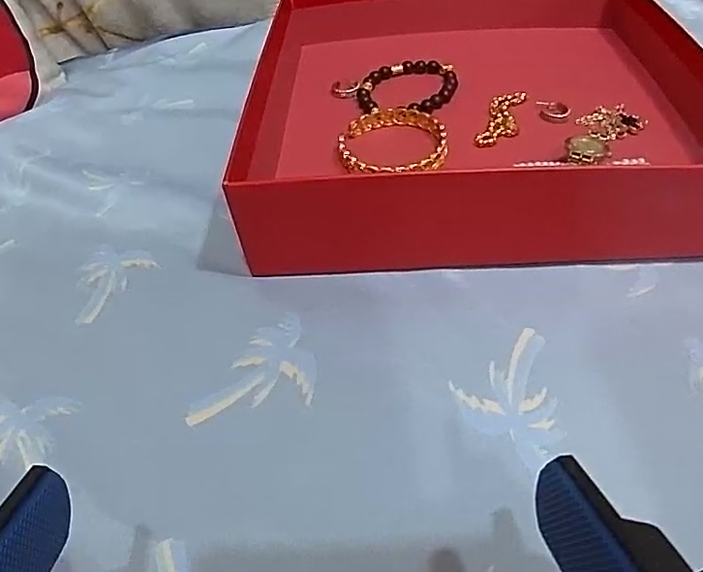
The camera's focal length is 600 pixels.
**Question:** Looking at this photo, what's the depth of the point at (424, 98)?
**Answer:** roughly 33.8 centimeters

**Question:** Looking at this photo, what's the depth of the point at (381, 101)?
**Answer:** roughly 34.2 centimeters

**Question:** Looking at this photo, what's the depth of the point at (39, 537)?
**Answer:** roughly 8.7 centimeters

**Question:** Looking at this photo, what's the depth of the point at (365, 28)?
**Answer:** roughly 40.0 centimeters

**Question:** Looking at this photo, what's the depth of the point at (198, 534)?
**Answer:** roughly 15.5 centimeters

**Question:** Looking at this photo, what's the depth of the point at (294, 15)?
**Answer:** roughly 38.9 centimeters

